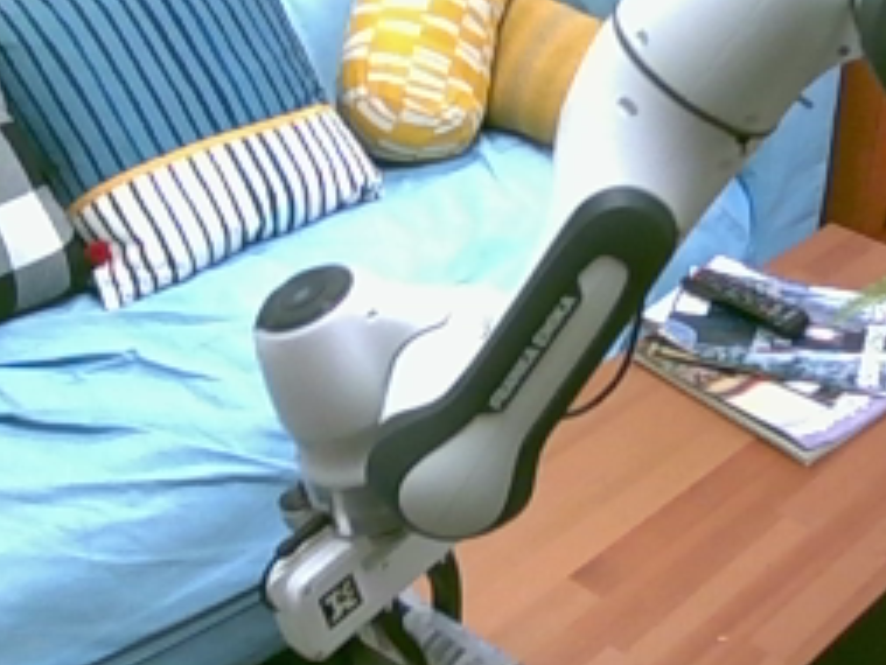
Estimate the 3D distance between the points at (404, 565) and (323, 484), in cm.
11.1
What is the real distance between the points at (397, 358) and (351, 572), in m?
0.172
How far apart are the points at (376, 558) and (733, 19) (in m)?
0.465
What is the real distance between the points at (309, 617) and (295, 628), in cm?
1.2
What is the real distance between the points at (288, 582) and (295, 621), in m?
0.028
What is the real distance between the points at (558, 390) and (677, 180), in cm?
13.7
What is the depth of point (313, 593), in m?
0.942
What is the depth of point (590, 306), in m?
0.772
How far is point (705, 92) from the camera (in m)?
0.738
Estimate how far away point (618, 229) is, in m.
0.753
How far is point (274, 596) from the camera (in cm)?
93.7
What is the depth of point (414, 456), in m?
0.806
